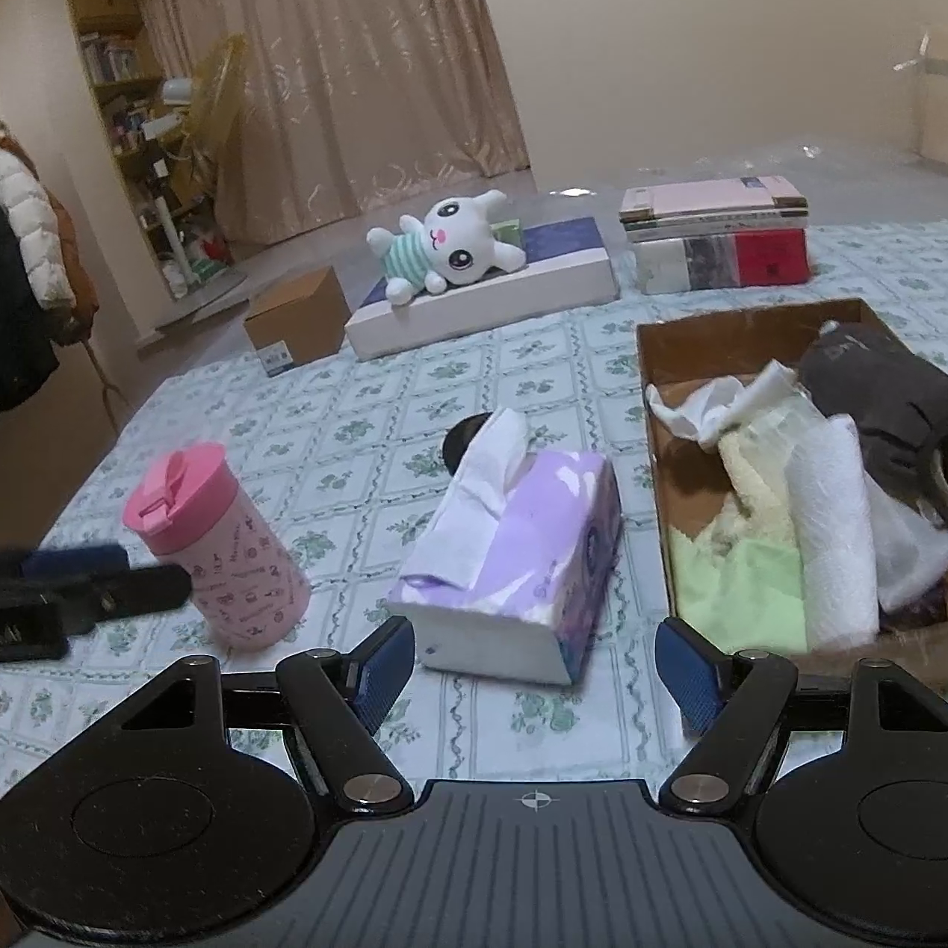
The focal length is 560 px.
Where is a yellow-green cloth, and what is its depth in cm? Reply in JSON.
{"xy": [742, 598], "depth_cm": 27.3}
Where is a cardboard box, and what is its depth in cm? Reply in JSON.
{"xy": [297, 322], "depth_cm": 73.9}
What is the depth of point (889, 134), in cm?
116.9
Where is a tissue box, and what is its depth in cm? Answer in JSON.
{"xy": [526, 618], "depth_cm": 25.8}
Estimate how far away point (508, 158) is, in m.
1.878
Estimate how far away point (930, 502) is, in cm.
26.9
